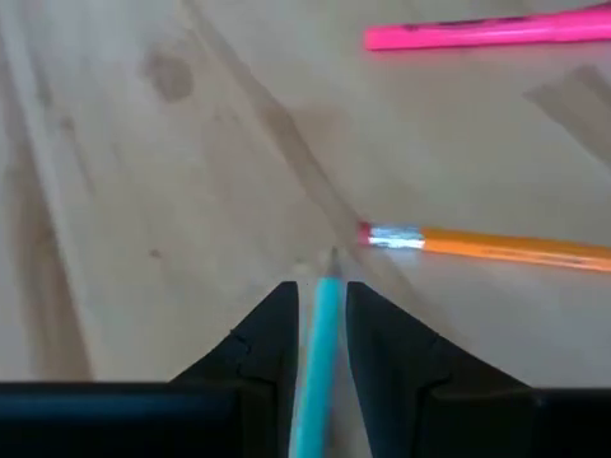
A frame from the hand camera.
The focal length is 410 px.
Question: Work out how far the orange pencil at x=516, y=248 is from the camera's viewpoint.
Answer: 12.8 cm.

Question: what correction lines the end effector up with the orange pencil at x=516, y=248? horizontal and vertical
Answer: Right 6.1 cm; up 0.7 cm.

Question: I want to know the distance between the gripper fingertips and the teal pencil at x=317, y=363.
Answer: 2.1 cm.

